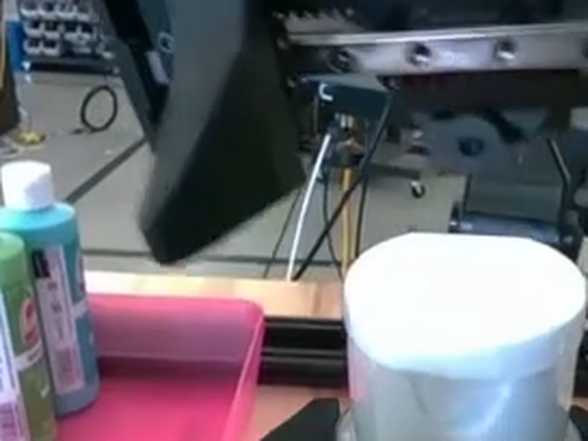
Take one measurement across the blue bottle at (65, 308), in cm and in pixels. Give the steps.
Actual size ~ 16.0 cm
Opposite edges: (21, 162), (93, 400)
Size in pixels = sqrt((93 - 21)**2 + (400 - 162)**2) = 249 px
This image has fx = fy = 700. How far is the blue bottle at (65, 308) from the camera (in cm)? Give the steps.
Distance = focal length * actual size / size in pixels = 700 * 16.0 / 249 = 45.0 cm
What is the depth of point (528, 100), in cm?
17.2
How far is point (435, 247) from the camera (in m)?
0.09
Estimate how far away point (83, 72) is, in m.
5.36
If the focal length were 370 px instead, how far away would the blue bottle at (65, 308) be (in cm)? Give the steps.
Distance = focal length * actual size / size in pixels = 370 * 16.0 / 249 = 23.8 cm
